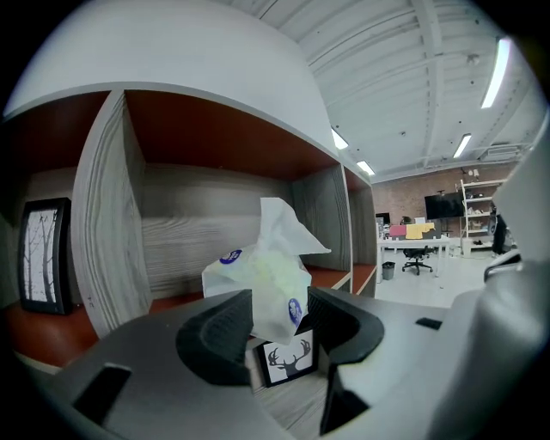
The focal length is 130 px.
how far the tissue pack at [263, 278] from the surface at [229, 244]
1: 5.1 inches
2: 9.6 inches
1: 5.1 inches
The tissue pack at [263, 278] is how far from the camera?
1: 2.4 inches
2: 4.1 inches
2: 4.1 inches
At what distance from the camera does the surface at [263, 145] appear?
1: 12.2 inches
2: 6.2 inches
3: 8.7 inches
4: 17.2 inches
2: 6.2 inches
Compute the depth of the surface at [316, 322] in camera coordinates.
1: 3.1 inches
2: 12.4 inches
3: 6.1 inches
1: 3.1 inches
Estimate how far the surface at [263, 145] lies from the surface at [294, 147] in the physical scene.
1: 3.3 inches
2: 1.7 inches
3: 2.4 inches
2: 1.7 inches
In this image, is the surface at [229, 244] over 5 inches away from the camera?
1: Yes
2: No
1: Yes
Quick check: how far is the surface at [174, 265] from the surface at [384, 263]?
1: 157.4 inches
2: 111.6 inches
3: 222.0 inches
2: 111.6 inches
